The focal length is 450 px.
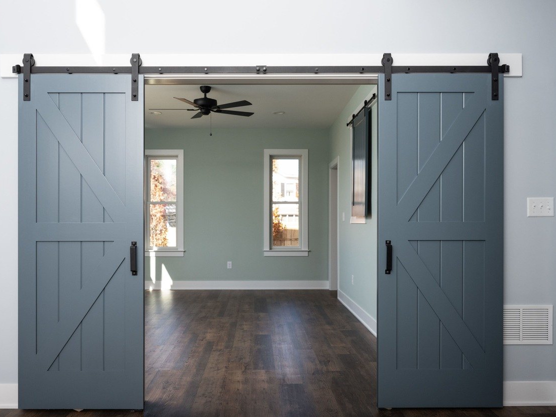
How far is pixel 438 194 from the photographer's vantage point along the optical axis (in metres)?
2.68

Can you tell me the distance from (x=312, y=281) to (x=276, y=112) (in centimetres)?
285

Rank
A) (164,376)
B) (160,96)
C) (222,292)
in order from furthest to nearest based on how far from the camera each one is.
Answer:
(222,292), (160,96), (164,376)

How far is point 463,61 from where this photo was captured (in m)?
2.70

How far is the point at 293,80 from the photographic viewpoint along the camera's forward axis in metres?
2.74

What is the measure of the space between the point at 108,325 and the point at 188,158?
5064 millimetres

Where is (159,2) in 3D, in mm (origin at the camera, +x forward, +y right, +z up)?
(2694, -712, 1242)

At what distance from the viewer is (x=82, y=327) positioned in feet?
8.70

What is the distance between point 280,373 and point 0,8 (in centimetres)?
303

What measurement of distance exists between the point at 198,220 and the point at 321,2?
17.1 ft

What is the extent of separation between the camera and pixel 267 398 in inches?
113

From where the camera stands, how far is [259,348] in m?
3.99

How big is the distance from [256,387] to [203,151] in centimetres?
502

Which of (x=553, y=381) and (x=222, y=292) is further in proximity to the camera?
(x=222, y=292)

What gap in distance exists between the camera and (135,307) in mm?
2650

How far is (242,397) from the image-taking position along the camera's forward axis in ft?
9.47

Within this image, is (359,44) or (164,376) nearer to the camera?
(359,44)

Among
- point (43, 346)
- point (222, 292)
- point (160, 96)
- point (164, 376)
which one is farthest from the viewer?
point (222, 292)

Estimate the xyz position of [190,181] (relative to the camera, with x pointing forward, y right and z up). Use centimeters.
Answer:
(746, -146, 45)

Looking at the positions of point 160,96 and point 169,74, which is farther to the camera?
point 160,96

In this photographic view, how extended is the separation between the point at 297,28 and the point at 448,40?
925 millimetres

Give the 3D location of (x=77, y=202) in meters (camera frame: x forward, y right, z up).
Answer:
(2.65, -1.19, 0.03)

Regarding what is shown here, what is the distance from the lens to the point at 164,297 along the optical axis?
6.71m
